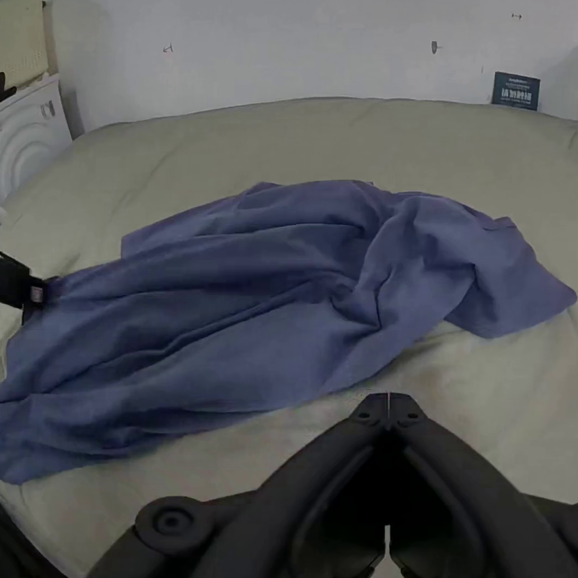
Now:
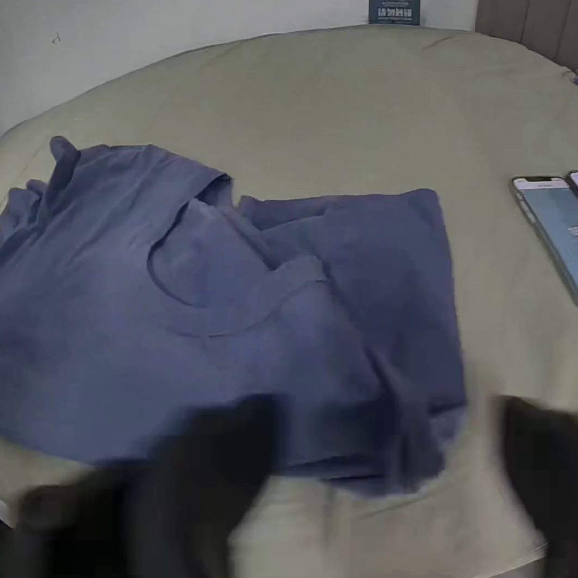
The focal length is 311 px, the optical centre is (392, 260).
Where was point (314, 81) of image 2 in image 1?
[498, 175]
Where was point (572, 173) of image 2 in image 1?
out of view
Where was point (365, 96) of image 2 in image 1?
[556, 204]
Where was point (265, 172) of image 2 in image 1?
hidden
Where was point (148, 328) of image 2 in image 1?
hidden
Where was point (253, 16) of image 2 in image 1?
[384, 76]
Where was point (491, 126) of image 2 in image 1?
out of view
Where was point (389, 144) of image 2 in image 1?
out of view
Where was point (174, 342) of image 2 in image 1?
hidden
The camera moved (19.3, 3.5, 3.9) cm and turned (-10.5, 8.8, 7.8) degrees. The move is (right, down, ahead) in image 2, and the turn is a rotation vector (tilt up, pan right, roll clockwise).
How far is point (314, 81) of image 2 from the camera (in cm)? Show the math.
In image 1: (498, 175)
Lens distortion: too large to triangulate
Estimated depth: about 41.8 cm
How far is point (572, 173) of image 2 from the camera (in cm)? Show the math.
In image 1: out of view, so can't triangulate
Estimated depth: about 29.4 cm
